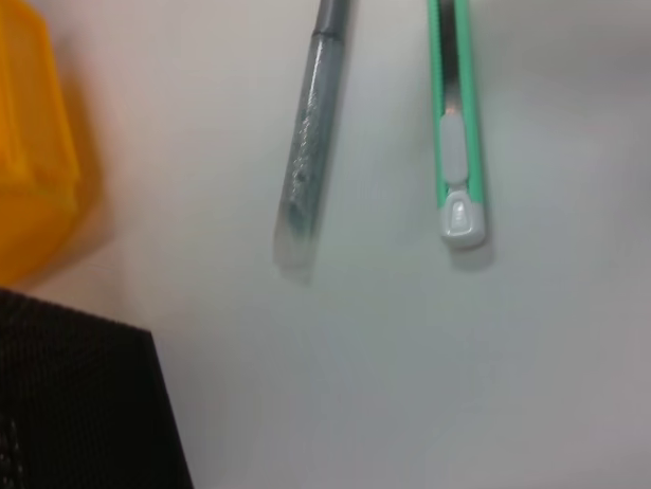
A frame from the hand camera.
the trash can at [19, 146] distance from viewpoint	10.0 inches
camera-to-spot at [607, 276] distance	8.2 inches
distance from camera to the spot at [616, 394]	7.8 inches
the spot at [137, 259] depth value	11.6 inches
camera depth of the spot at [91, 289]	11.8 inches
closer to camera (the spot at [176, 227] vs the spot at [547, 386])	The spot at [547, 386]
the spot at [267, 215] observed depth	10.7 inches
